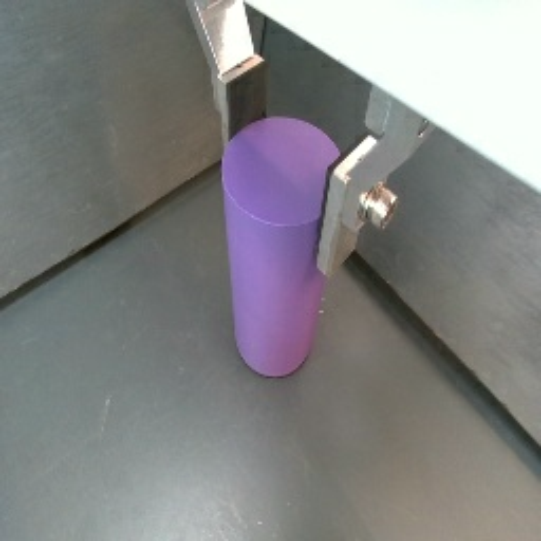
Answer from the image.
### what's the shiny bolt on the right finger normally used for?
it's normally used to fasten parts together.

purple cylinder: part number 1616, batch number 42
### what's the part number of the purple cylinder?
part number 1616

### Need the farther of the purple cylinder peg near (271, 277) and the spot at pixel (178, 375) from the camera.
spot at pixel (178, 375)

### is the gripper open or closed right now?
it's partly open, with its fingers apart on either side of the purple cylinder.

### Determine whether the spot at pixel (138, 318) is positioned at a distance of less than 10 in from the camera.
Yes.

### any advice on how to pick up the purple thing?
grip it evenly on opposite sides near the top and lift it straight up so it doesn't tip.

### Report the depth value at the spot at pixel (525, 203). Answer in inches. No need to be exact. Number only.
7

